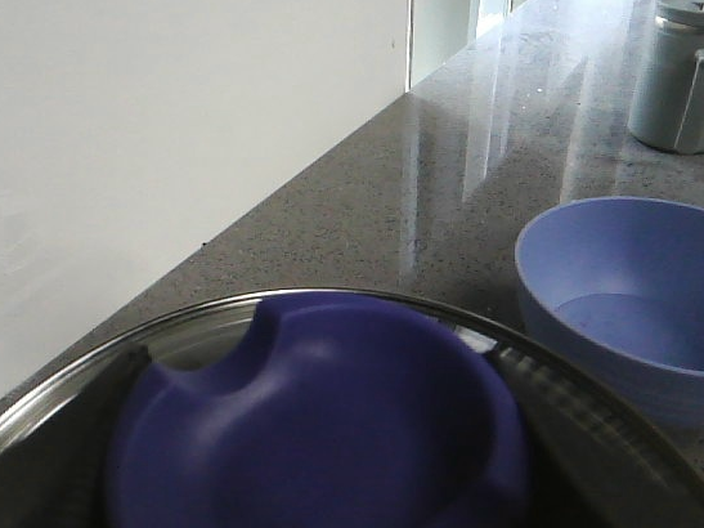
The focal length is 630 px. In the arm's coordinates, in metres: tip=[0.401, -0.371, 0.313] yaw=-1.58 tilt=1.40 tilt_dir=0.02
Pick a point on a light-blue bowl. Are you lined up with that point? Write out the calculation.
Light-blue bowl: pixel (623, 272)
Spot straight below the gripper: (311, 393)
Error right in the picture ≈ 0.185 m
Error up in the picture ≈ 0.246 m
Picture right, in the arm's axes = (cos(yaw), sin(yaw)) = (cos(-1.58), sin(-1.58)) = (-0.009, -1.000)
Picture up, in the arm's axes = (-sin(yaw), cos(yaw)) = (1.000, -0.009)
Move = error right × picture right + error up × picture up = 0.185 × (-0.009, -1.000) + 0.246 × (1.000, -0.009) = (0.244, -0.187) m
New position = tip + move = (0.401, -0.371) + (0.244, -0.187) = (0.645, -0.558) m
Length of the move = √(0.244² + (-0.187)²) = 0.307 m
Lined up (within 0.02 m)? 0.307 ≥ 0.02, so no
